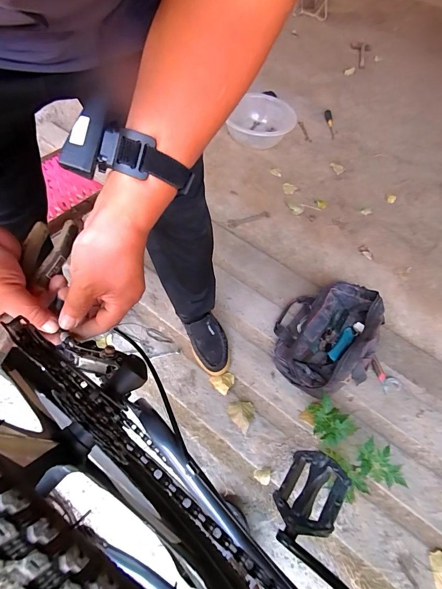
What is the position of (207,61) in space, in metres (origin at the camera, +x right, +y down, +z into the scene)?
(-0.010, -0.176, 0.241)

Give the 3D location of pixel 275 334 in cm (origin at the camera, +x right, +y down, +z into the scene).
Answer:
(15.9, 11.8, 92.8)

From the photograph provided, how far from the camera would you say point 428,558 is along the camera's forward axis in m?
0.661

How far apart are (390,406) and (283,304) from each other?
39.6cm

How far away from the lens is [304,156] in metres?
1.502

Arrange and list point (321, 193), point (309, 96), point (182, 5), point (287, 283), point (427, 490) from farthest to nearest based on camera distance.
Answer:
point (309, 96)
point (321, 193)
point (287, 283)
point (427, 490)
point (182, 5)

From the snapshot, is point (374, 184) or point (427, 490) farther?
point (374, 184)

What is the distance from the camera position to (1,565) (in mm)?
89

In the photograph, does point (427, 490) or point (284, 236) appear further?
point (284, 236)

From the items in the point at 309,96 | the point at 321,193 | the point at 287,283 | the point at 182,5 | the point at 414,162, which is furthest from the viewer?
the point at 309,96

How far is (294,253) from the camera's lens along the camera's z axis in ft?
3.775

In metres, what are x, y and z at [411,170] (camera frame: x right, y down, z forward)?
(0.872, -0.566, 1.455)

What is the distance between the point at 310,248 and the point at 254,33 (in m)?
0.989

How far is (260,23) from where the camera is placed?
231 mm

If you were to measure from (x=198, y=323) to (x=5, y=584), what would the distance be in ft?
2.534

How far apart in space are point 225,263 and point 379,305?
47.3 cm

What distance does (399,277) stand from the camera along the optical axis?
3.511 feet

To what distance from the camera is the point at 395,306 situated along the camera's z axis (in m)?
1.026

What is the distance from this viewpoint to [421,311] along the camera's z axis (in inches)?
40.39

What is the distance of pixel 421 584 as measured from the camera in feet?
2.095

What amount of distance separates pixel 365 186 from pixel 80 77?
1.335 m

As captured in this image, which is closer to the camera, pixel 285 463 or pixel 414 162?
pixel 285 463

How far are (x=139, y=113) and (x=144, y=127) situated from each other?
1.4 centimetres
